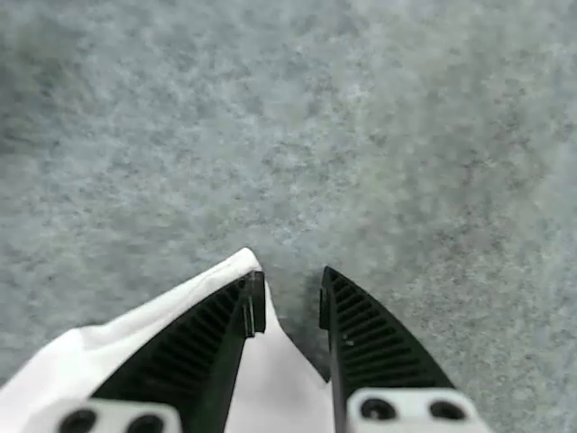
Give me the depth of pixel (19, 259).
4.3 in.
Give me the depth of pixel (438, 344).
5.6 in.
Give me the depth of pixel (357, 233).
4.9 in.
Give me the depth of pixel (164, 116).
4.2 in.
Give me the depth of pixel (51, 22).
3.8 in.
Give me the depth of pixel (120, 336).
4.7 in.
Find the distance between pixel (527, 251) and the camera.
5.4 in.
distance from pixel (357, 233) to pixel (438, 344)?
2.1 in.
